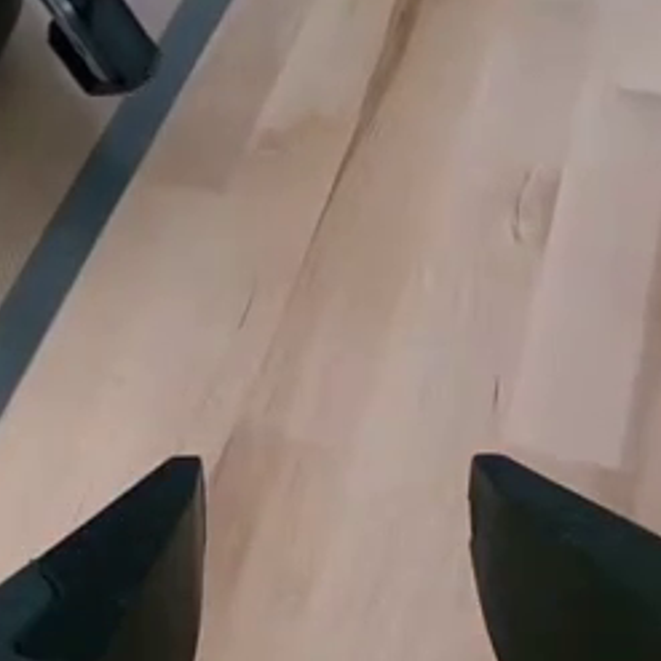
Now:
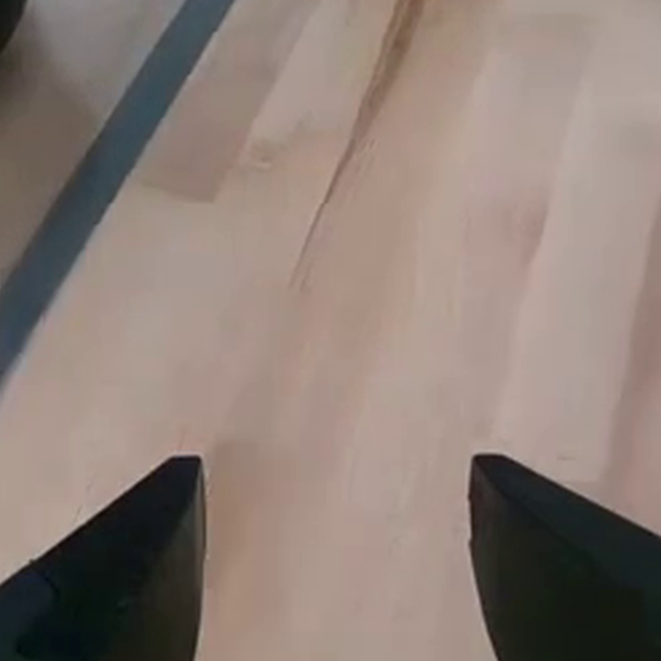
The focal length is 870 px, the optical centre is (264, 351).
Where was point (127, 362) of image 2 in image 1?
[138, 359]
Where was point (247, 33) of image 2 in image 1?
[249, 22]
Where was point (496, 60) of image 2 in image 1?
[502, 40]
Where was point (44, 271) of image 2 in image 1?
[53, 271]
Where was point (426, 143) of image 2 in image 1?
[433, 128]
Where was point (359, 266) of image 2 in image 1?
[368, 255]
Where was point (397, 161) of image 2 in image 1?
[403, 148]
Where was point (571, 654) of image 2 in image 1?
on the gripper
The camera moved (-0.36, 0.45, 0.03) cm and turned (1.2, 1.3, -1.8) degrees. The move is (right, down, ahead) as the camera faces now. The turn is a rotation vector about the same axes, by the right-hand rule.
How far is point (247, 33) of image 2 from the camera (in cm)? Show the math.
Same point in image 1: (249, 22)
Lens distortion: small
Without the rotation = (249, 22) rotated by (-1.2, -1.3, 1.8) degrees = (239, 42)
Parallax in y = 42 - 33 = 9 px, too small to triangulate
Estimated depth ≈ 44.1 cm
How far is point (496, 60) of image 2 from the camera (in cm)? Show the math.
Same point in image 1: (502, 40)
Lens distortion: small
Without the rotation = (502, 40) rotated by (-1.2, -1.3, 1.8) degrees = (489, 69)
Parallax in y = 69 - 60 = 9 px, too small to triangulate
Estimated depth ≈ 41.8 cm
